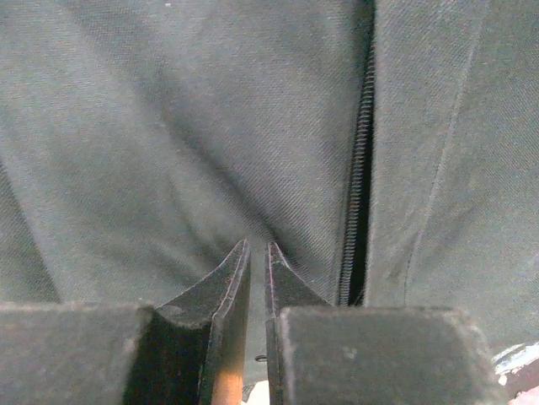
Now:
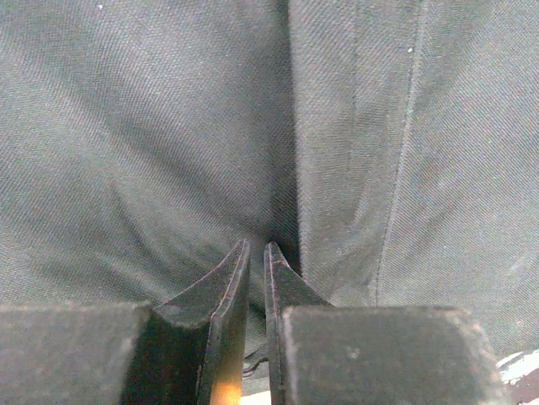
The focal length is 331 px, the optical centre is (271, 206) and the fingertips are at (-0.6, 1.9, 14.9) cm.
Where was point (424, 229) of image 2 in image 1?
[452, 225]
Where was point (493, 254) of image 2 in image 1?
[512, 249]
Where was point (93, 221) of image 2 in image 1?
[149, 208]
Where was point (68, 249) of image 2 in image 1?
[127, 233]
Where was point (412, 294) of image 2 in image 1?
[436, 285]
